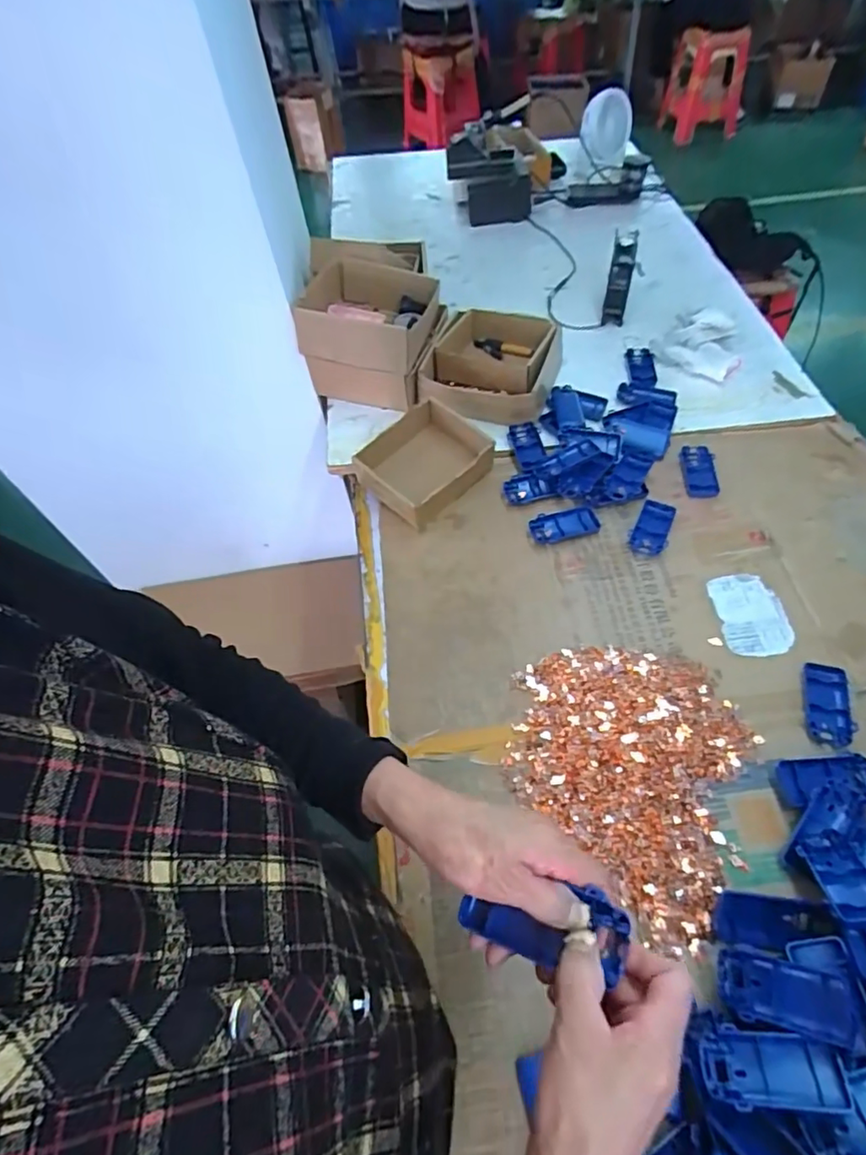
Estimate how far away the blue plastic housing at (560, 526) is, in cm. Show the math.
Opposite edges: (528, 534), (599, 519)
Real size: about 9.9 cm
Apparent size = sqrt((599 - 528)^2 + (534 - 519)^2) = 73 px
Focal length: about 560 px
Depth = focal length * real size / apparent size = 560 * 9.9 / 73 = 75.9 cm
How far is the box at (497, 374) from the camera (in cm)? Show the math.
Opposite edges: (418, 369), (560, 369)
Real size: about 23.3 cm
Apparent size = 560 - 418 = 142 px
Depth = focal length * real size / apparent size = 560 * 23.3 / 142 = 91.9 cm
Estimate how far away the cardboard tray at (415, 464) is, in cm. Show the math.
Opposite edges: (377, 500), (471, 423)
Real size: about 17.4 cm
Apparent size = sqrt((471 - 377)^2 + (500 - 423)^2) = 122 px
Depth = focal length * real size / apparent size = 560 * 17.4 / 122 = 79.9 cm
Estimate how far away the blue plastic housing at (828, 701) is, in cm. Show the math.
Opposite edges: (823, 664), (833, 749)
Real size: about 9.4 cm
Apparent size = sqrt((833 - 823)^2 + (749 - 664)^2) = 86 px
Depth = focal length * real size / apparent size = 560 * 9.4 / 86 = 61.2 cm
